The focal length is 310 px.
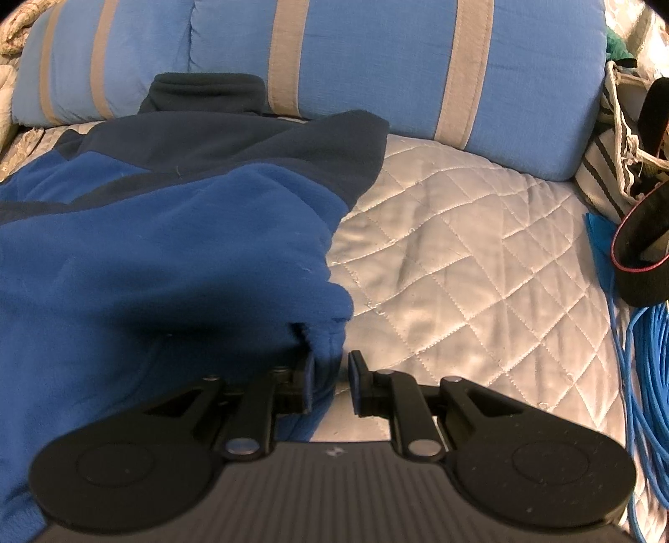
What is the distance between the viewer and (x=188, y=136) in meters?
0.288

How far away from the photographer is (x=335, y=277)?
225 mm

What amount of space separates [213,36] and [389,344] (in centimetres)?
44.9

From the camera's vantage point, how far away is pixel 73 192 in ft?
0.754

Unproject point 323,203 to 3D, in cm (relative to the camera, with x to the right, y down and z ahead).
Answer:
(-0.6, -4.9, 18.5)

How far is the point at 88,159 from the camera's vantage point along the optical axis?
0.261 meters

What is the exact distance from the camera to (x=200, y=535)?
32 millimetres

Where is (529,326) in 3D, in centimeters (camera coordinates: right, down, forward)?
(14.6, 3.1, 19.7)

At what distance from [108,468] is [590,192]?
0.453 metres

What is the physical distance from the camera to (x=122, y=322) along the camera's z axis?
0.148 metres

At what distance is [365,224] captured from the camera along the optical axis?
257mm

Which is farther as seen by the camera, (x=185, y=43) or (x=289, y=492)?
(x=185, y=43)

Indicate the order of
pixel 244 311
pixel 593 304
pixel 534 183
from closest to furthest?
1. pixel 244 311
2. pixel 593 304
3. pixel 534 183

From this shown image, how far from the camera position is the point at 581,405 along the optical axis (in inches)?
6.20

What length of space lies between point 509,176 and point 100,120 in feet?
2.316

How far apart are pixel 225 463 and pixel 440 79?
37.8 centimetres

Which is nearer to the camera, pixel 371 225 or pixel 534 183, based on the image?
pixel 371 225

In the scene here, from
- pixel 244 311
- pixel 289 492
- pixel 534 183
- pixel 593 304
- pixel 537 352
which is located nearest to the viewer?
pixel 289 492

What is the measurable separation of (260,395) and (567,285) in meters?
0.270

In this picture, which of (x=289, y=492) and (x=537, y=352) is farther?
(x=537, y=352)

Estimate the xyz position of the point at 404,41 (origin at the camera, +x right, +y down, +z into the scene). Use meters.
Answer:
(0.079, -0.271, 0.263)

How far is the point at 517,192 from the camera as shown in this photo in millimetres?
295

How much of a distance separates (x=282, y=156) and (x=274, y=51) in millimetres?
206
